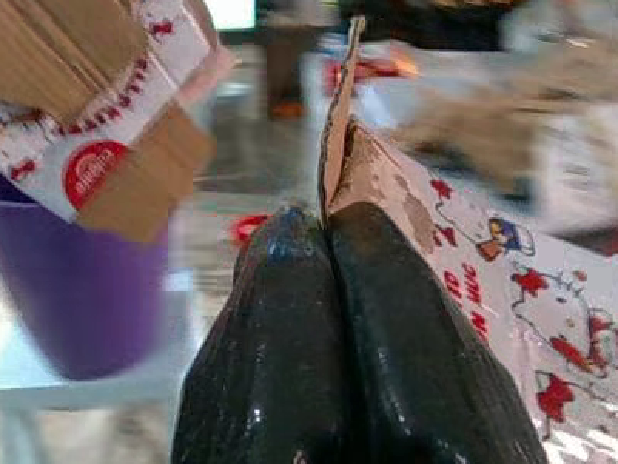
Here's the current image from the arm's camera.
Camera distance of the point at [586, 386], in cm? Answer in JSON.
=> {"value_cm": 14.1}
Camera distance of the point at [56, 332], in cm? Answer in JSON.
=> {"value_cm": 82.5}
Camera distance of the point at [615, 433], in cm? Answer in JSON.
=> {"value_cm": 13.4}
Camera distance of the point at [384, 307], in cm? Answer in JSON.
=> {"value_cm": 6.8}
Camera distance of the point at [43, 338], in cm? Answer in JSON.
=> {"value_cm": 83.2}
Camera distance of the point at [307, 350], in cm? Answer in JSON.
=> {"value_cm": 6.3}
